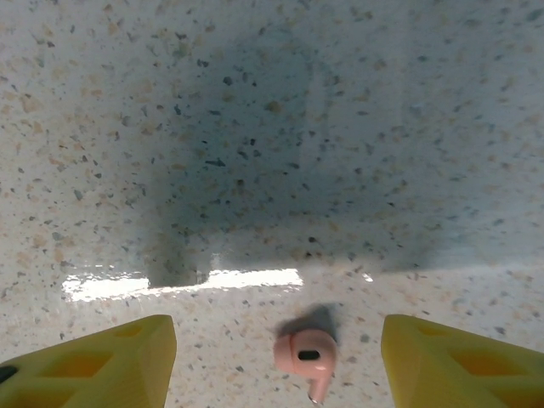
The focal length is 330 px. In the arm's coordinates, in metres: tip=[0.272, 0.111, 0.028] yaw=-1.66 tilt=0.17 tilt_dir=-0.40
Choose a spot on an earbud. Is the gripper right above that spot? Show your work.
Earbud: pixel (306, 355)
Where the gripper would land: (274, 296)
Gap right in the picture ≈ 0.008 m
Gap up in the picture ≈ -0.015 m
Picture right, in the arm's axes = (cos(yaw), sin(yaw)) = (cos(-1.66), sin(-1.66)) = (-0.089, -0.996)
Picture up, in the arm's axes = (-sin(yaw), cos(yaw)) = (0.996, -0.089)
Move = gap right × picture right + gap up × picture up = 0.008 × (-0.089, -0.996) + (-0.015) × (0.996, -0.089) = (-0.016, -0.007) m
Goal = tip + move = (0.272, 0.111) + (-0.016, -0.007) = (0.256, 0.104) m
Distance to move = √((-0.016)² + (-0.007)²) = 0.017 m
Lined up (within 0.02 m)? 0.017 < 0.02, so yes
